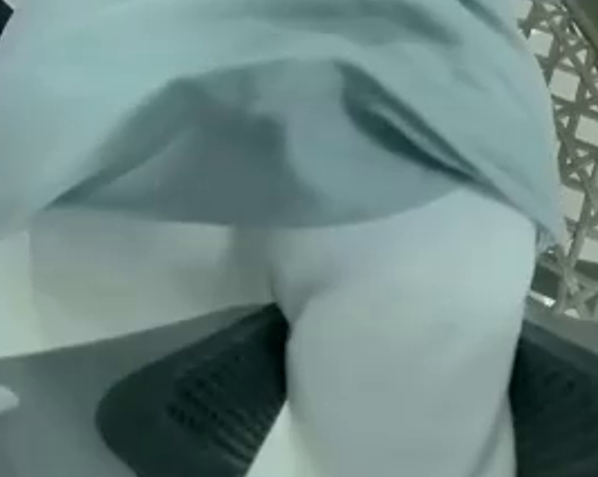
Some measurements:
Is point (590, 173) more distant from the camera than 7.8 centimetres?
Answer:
Yes.
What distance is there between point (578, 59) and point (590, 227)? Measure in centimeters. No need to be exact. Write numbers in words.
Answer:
Fourteen centimetres.
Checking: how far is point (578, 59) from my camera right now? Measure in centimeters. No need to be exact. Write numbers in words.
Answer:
Nineteen centimetres.
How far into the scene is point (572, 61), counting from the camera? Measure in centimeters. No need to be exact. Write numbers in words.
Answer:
Nineteen centimetres.
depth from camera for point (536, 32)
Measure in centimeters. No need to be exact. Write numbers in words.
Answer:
Twenty centimetres.
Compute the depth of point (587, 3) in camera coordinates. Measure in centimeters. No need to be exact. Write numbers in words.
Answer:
Eighteen centimetres.
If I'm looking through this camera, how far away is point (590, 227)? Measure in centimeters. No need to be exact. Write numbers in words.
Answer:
Nineteen centimetres.
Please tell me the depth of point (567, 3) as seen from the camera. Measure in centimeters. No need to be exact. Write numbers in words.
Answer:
Nineteen centimetres.
